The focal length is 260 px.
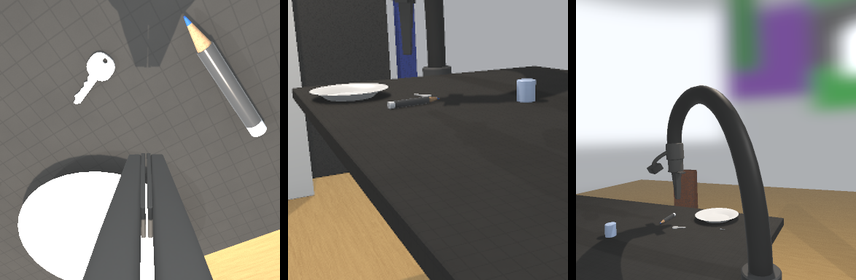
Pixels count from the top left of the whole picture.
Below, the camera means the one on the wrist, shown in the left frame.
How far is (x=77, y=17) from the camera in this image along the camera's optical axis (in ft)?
0.618

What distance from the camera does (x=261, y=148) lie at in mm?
236

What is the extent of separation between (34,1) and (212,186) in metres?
0.219

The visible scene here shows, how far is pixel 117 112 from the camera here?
223 mm

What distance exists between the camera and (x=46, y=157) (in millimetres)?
248

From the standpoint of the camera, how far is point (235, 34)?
0.624 feet

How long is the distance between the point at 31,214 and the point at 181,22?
0.225 meters

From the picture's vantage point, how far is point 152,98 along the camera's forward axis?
0.216m

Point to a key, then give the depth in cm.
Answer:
(96, 73), 20.4 cm

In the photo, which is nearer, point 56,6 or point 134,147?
point 56,6

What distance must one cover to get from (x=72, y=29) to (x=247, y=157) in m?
0.186

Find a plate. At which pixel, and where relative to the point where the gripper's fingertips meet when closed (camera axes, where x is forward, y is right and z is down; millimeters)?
(73,223), offset (147, -76, 77)

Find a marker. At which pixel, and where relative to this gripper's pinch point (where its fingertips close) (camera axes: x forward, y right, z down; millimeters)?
[226, 80], offset (57, 61, -58)

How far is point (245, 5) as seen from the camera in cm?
18.1

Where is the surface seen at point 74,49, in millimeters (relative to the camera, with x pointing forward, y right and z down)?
(199, -50, -69)

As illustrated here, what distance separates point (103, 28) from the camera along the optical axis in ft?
0.627

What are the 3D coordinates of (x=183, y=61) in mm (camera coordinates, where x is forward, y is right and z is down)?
(201, 34, -61)

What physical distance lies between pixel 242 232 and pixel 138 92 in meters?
0.198

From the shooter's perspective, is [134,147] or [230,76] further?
[134,147]
